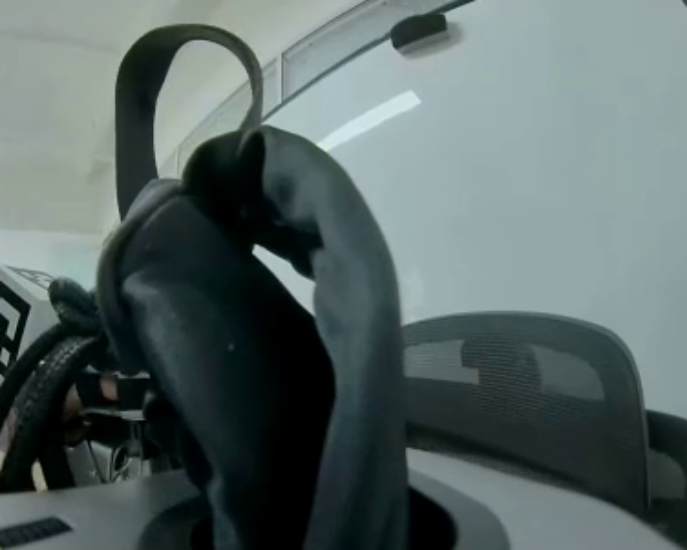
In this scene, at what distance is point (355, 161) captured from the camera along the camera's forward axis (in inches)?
22.54

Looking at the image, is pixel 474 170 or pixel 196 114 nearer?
pixel 474 170

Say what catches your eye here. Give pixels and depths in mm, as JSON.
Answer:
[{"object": "chair", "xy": [536, 391], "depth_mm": 229}]

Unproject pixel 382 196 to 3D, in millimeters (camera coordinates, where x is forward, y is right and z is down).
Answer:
(530, 76, -153)

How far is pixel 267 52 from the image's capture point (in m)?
1.288

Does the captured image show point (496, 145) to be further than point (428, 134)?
No

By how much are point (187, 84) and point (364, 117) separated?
7.198 ft

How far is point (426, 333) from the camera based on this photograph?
0.337 m

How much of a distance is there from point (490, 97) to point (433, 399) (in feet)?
1.574

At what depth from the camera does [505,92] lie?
0.386 m

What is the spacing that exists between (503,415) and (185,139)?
93.36 inches

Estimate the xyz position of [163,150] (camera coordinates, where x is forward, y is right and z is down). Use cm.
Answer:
(208.2, -156.0, -113.6)

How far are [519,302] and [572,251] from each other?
10.6 centimetres

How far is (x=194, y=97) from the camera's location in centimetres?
175.6

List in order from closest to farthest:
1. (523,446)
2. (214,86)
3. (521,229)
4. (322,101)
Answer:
(523,446)
(521,229)
(322,101)
(214,86)

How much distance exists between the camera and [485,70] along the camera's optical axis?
0.403m

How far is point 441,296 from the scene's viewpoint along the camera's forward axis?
0.452m

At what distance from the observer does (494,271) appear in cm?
40.1
